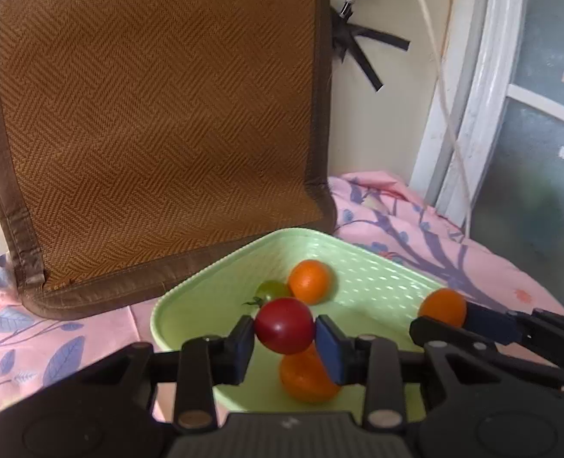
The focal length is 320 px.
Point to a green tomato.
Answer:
(271, 289)

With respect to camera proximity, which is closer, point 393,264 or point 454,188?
point 393,264

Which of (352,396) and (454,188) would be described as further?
(454,188)

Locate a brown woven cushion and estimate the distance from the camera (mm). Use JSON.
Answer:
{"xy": [152, 103], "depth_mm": 264}

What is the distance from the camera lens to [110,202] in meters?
0.286

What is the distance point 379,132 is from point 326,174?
133mm

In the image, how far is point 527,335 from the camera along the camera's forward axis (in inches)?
5.60

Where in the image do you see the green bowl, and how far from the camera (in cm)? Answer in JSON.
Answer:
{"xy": [390, 273], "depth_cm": 24.8}

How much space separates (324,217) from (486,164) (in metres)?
0.318

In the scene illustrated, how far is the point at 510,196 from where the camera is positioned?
0.445 m

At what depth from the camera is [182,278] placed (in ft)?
0.914

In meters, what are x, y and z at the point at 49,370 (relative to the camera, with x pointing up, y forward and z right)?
(-0.098, 0.170, -0.169)

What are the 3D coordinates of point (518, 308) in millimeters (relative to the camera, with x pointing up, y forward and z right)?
(-87, 290, 274)

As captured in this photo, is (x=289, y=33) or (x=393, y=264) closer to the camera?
(x=393, y=264)

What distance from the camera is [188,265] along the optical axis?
0.952ft

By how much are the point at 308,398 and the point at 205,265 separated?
0.541 ft

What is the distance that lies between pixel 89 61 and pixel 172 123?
10.4cm

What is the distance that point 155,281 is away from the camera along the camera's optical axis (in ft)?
0.879

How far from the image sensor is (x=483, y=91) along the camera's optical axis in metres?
0.433

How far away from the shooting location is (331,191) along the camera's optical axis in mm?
435

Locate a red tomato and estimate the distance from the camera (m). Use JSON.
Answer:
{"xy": [284, 325], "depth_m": 0.130}
